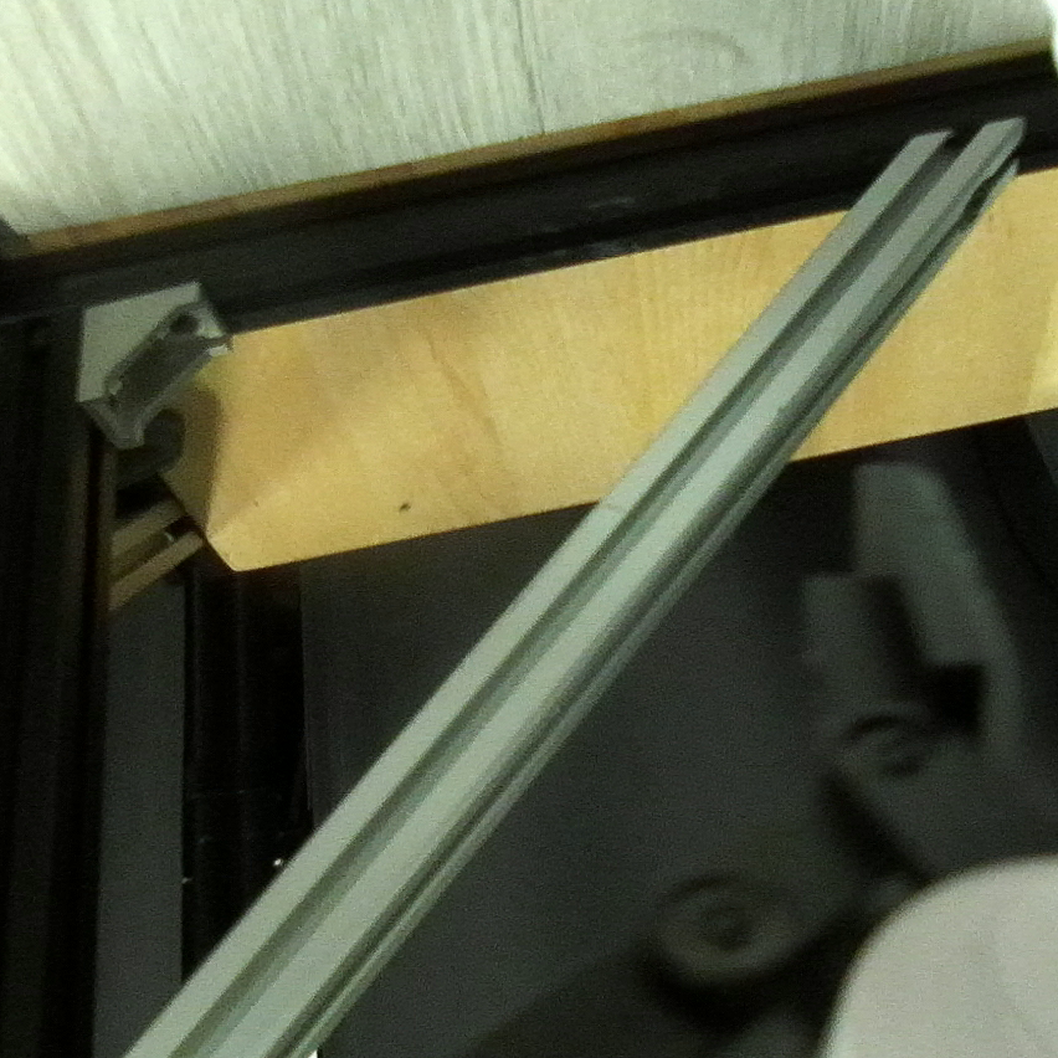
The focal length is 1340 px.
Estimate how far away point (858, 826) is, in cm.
10.7
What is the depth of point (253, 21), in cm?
27.9
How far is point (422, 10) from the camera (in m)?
0.28
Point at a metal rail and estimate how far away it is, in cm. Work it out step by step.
Position in the image: (559, 626)
Endpoints: (488, 631), (585, 714)
Size in the image = √((585 − 488)² + (714 − 631)²) = 128 px
Actual size ≈ 2.6 cm
Distance from the camera = focal length × actual size ÷ size in the image = 1340 × 2.6 ÷ 128 = 27.2 cm
